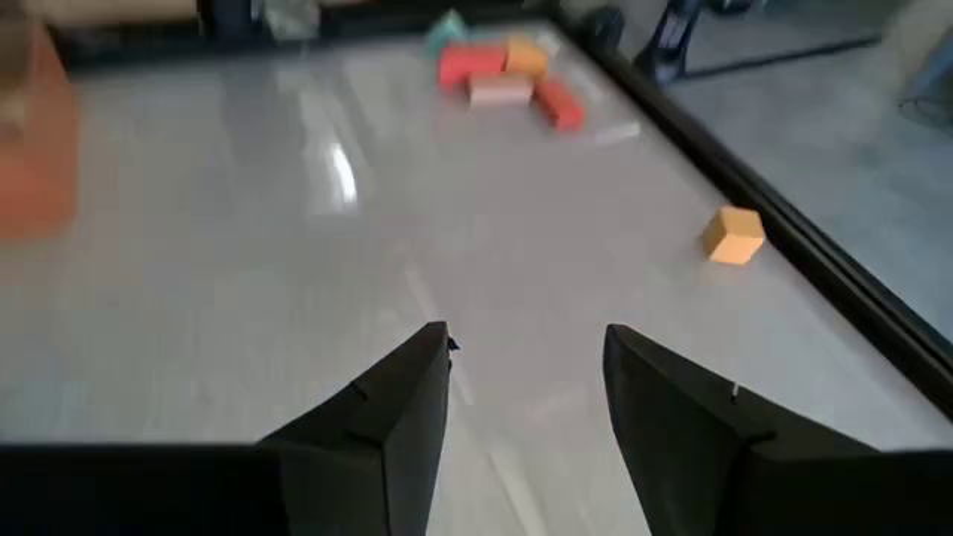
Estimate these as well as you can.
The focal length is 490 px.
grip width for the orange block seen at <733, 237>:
4 cm
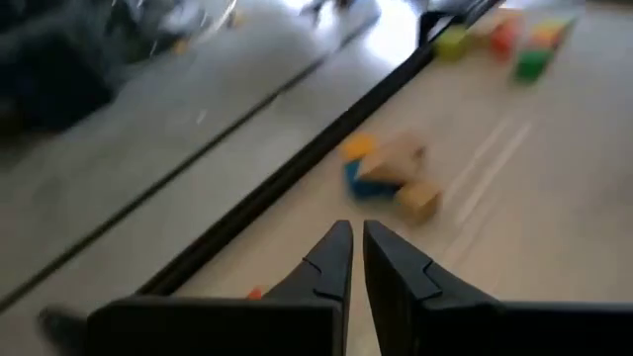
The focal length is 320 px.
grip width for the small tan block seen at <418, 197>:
4 cm
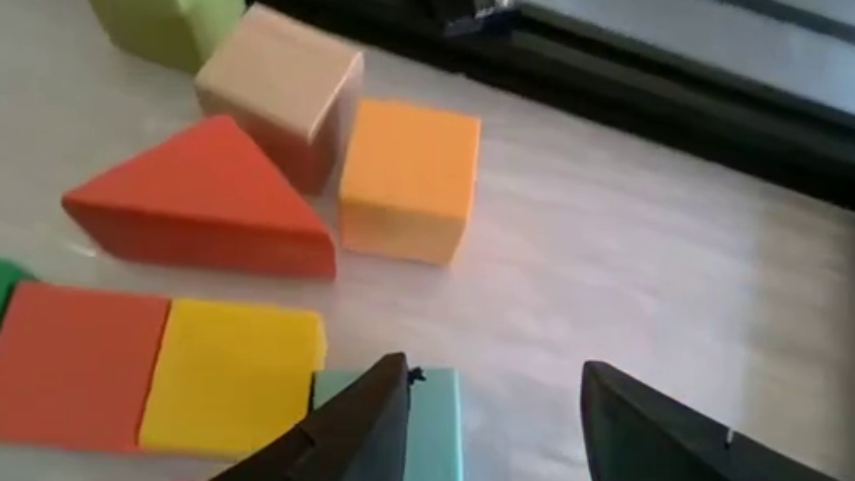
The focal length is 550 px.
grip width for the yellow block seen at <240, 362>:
3 cm
